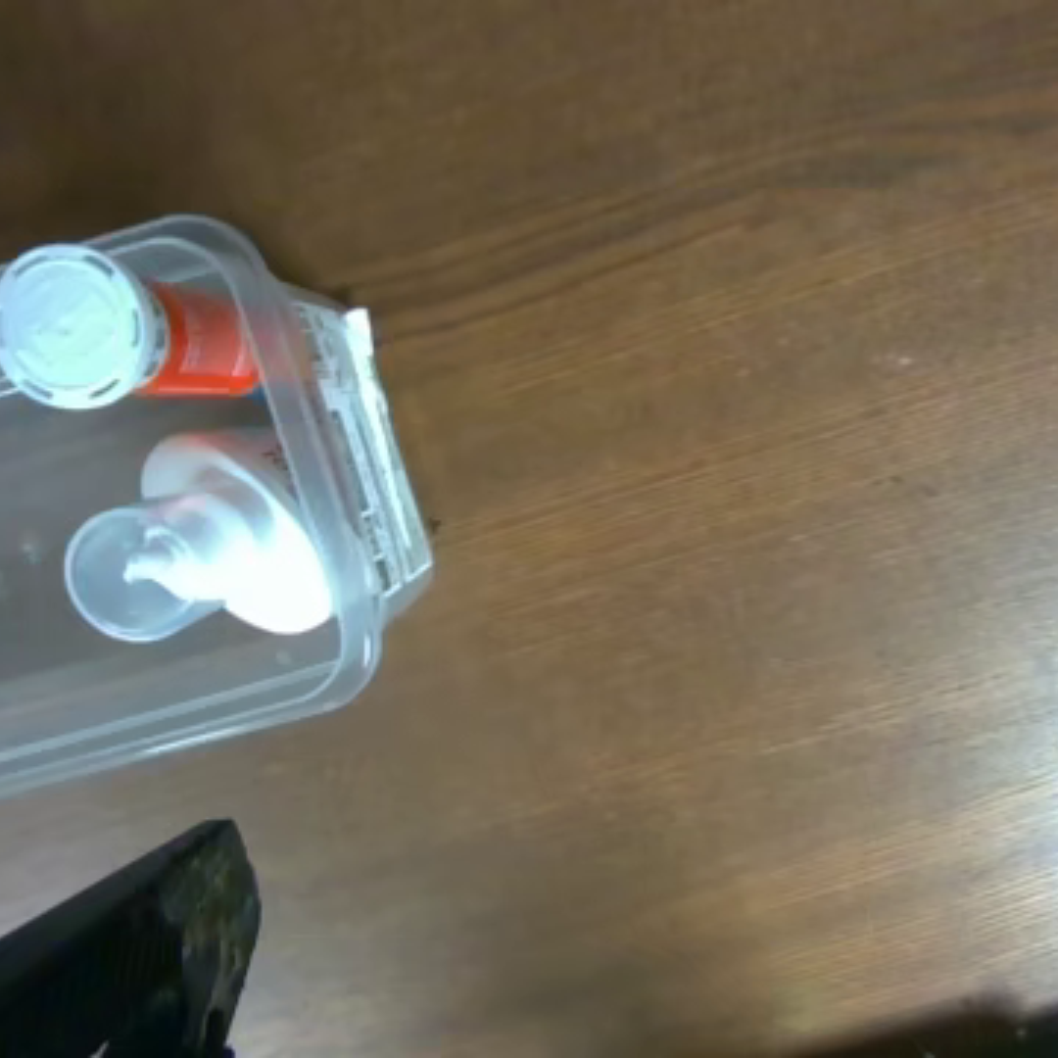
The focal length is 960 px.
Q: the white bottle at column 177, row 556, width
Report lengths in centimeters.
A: 5.5
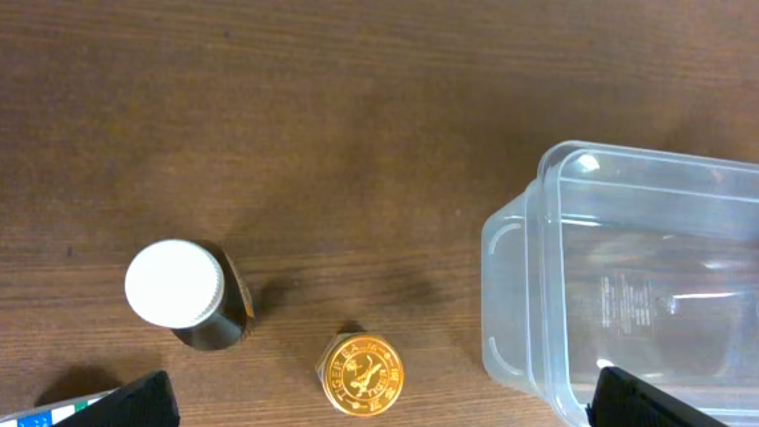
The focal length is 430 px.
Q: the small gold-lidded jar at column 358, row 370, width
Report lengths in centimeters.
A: 4.1
